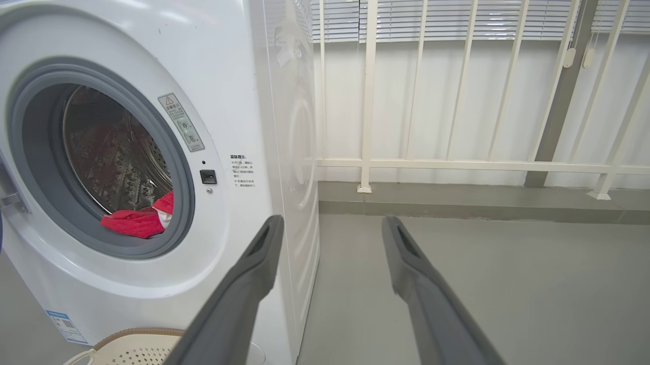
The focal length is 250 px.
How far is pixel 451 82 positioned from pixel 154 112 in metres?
1.137

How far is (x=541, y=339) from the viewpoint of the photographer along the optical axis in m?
0.544

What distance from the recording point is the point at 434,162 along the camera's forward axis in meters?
1.115

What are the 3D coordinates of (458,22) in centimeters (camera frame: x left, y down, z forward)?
(-55.7, -64.8, 98.5)

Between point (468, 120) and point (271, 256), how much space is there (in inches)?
50.56

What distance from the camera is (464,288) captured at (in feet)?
2.346

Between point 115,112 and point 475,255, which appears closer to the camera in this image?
point 115,112

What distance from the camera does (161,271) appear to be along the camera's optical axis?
447 millimetres

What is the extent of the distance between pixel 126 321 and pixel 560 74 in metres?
1.680

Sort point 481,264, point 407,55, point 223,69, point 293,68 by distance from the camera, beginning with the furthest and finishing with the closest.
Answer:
point 407,55 > point 481,264 > point 293,68 > point 223,69

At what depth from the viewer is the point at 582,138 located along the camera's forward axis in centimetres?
103.8

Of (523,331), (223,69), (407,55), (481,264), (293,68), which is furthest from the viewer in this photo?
(407,55)

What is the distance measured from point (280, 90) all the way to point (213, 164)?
14.5 centimetres

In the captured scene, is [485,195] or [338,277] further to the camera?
[485,195]

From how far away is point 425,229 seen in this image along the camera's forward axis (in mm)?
1018

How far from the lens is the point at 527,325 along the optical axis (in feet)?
1.910

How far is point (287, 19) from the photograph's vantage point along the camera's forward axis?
0.375 meters

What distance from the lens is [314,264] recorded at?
0.715m

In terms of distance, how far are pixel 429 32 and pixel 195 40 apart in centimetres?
104.6

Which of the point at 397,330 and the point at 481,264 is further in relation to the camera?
the point at 481,264

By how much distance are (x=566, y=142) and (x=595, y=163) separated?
0.491 feet

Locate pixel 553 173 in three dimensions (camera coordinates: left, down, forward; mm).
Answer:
(-1143, -35, 1174)

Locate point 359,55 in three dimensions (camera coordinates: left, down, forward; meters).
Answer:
(-0.161, -0.535, 1.053)
